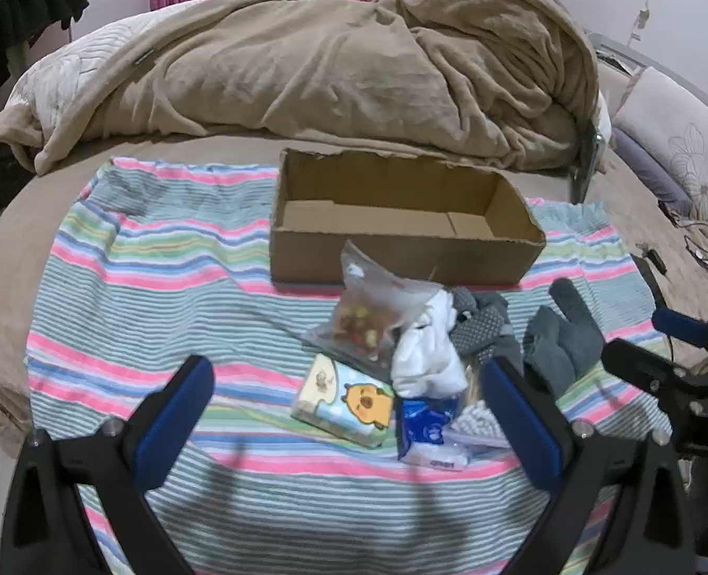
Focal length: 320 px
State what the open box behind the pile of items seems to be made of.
It seems to be made of brown cardboard.

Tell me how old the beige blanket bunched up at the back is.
I can't tell the blanket's age from the photo.

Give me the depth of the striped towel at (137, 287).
10.3 in.

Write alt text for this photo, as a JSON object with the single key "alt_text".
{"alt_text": "Robot grippers reach over a striped cloth on a bed, where an open box sits behind a small pile of items including gloves, a clear plastic bag and a packet with a cartoon animal face."}

